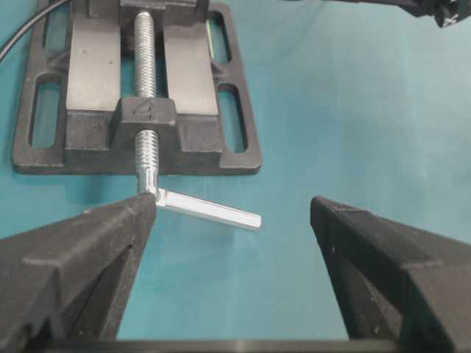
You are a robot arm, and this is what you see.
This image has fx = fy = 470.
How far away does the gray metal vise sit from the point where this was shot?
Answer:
~11.5 in
